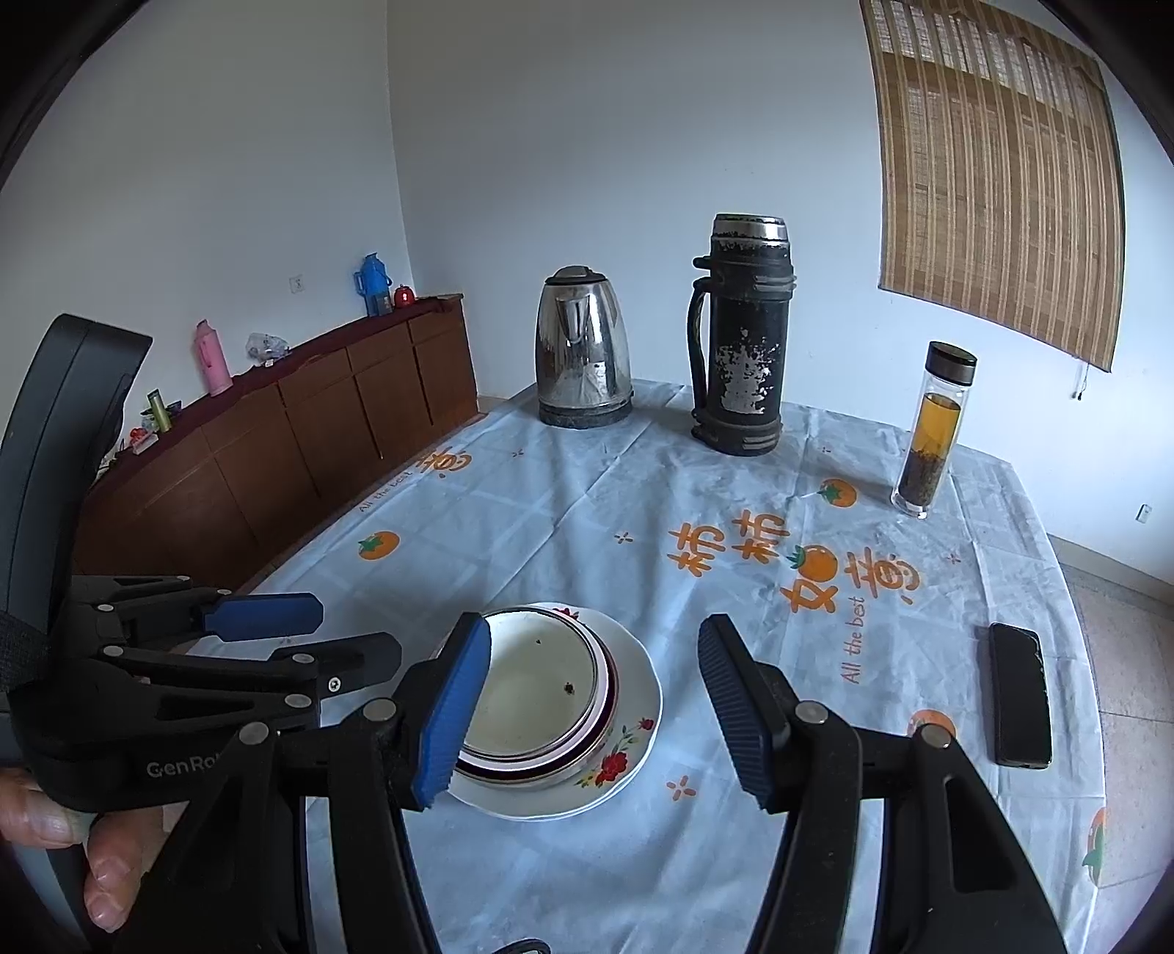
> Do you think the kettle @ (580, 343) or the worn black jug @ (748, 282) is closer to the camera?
the worn black jug
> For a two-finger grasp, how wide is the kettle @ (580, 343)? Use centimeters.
14.7 cm
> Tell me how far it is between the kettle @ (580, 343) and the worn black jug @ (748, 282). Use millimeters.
274 mm
